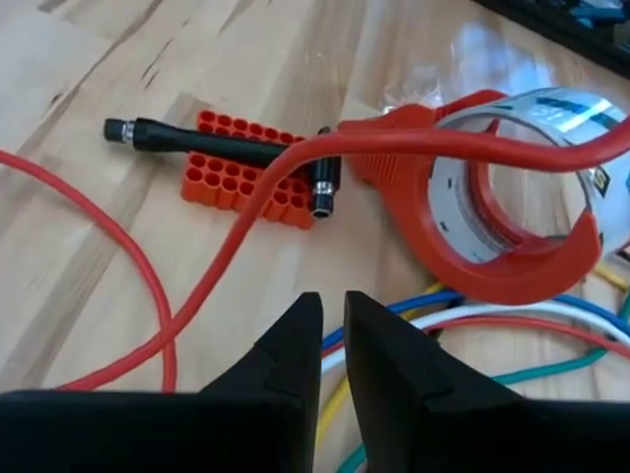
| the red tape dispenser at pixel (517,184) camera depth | 288 millimetres. |
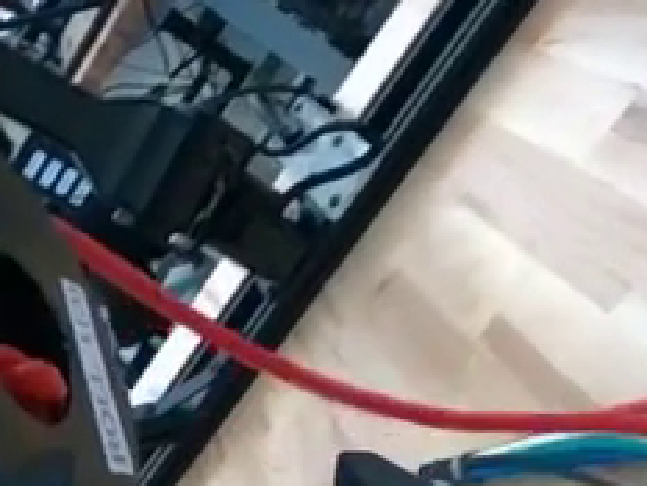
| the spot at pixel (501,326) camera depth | 441 millimetres. |
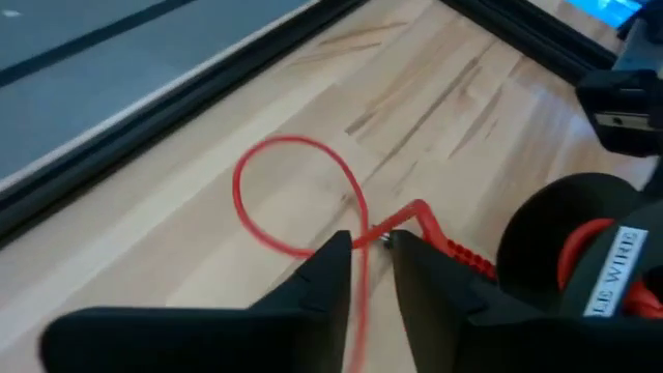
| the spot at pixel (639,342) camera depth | 34 millimetres. |
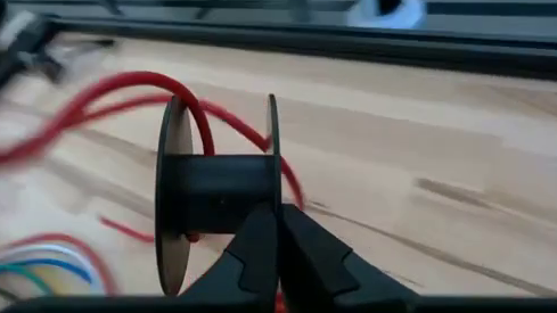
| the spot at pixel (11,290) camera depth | 291 millimetres. |
